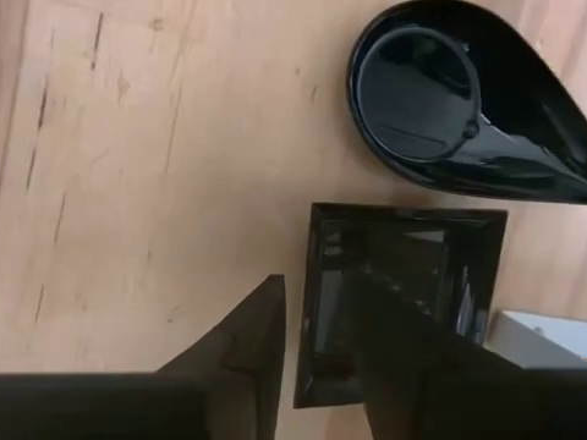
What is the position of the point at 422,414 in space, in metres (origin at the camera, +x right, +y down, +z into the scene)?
(0.021, 0.031, 0.063)

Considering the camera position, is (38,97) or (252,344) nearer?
(252,344)

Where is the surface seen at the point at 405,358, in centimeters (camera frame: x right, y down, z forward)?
(1.9, 2.4, 6.9)

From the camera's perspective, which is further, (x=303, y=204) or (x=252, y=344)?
(x=303, y=204)

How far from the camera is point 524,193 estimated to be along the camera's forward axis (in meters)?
0.12

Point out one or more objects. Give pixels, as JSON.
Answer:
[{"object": "square plate", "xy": [401, 293]}]

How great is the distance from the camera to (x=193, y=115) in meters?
0.11

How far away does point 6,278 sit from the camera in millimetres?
107

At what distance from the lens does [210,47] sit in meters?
0.11

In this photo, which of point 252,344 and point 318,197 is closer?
point 252,344

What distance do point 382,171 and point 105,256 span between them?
0.09 metres

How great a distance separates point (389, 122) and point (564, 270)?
101mm

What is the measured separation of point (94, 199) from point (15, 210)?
0.81 inches

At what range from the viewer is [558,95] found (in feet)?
0.36

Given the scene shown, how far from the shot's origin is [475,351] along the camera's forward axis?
6.6 centimetres

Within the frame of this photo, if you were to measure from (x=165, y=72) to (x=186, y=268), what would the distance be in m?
0.06

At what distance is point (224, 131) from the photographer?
114 mm

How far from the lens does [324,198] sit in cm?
12.5
